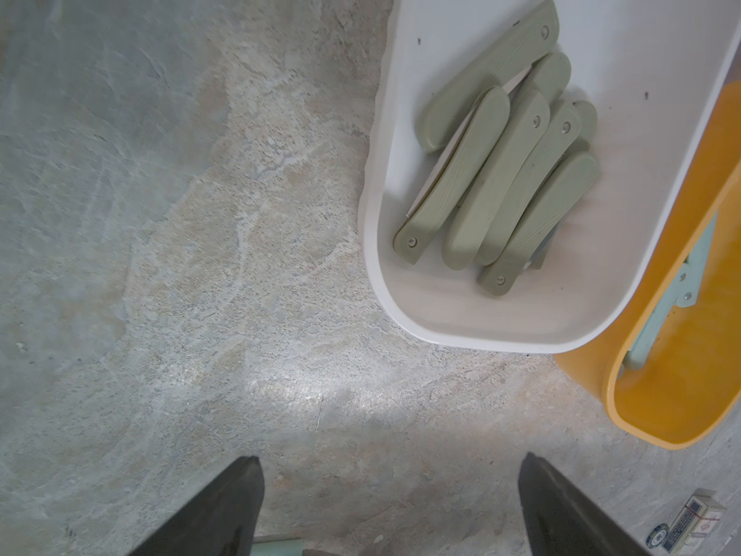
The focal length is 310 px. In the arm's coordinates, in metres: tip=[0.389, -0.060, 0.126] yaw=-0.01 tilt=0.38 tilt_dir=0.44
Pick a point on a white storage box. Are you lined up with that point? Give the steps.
White storage box: at (650, 53)
Where the gripper would land: (334, 322)
Gap right in the picture ≈ 0.182 m
Gap up in the picture ≈ 0.143 m
Picture right, in the arm's axes = (cos(yaw), sin(yaw)) = (cos(-0.01), sin(-0.01)) = (1.000, -0.010)
Picture up, in the arm's axes = (-sin(yaw), cos(yaw)) = (0.010, 1.000)
Move = gap right × picture right + gap up × picture up = 0.182 × (1.000, -0.010) + 0.143 × (0.010, 1.000) = (0.183, 0.141) m
New position = tip + move = (0.389, -0.060) + (0.183, 0.141) = (0.572, 0.081) m
Length of the move = √(0.183² + 0.141²) = 0.231 m
Lined up (within 0.02 m)? 0.231 ≥ 0.02, so no
